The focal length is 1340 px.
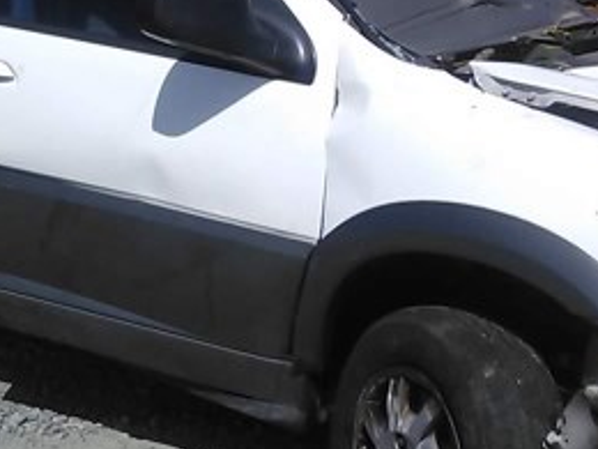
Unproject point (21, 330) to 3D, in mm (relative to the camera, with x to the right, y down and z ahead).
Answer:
(-867, 332, 4199)

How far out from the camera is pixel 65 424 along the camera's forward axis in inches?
176

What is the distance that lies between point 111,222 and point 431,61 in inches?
40.1

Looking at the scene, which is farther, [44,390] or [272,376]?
[44,390]

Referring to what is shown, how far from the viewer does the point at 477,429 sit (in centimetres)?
308

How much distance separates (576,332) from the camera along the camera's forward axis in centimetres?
328

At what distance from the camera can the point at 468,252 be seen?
3.13 meters

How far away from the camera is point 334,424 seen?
3490 millimetres

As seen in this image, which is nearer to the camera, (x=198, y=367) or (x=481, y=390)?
(x=481, y=390)

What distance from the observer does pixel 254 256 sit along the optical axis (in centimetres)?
355

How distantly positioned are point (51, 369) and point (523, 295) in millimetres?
2226

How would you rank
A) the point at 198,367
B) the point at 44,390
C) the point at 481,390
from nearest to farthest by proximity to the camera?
the point at 481,390
the point at 198,367
the point at 44,390

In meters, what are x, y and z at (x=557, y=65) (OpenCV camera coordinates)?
(0.75, -0.46, 3.89)

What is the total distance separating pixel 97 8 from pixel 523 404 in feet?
5.66

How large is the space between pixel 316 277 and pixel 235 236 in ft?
0.92

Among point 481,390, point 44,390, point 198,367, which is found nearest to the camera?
point 481,390

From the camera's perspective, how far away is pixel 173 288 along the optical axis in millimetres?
3738

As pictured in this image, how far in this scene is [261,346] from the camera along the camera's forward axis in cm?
362

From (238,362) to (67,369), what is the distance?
1.43 metres

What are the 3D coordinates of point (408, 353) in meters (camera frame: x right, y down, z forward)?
(0.26, 0.31, 3.23)

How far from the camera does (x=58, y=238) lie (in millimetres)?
3958

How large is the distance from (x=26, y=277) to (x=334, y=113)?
1.23 meters
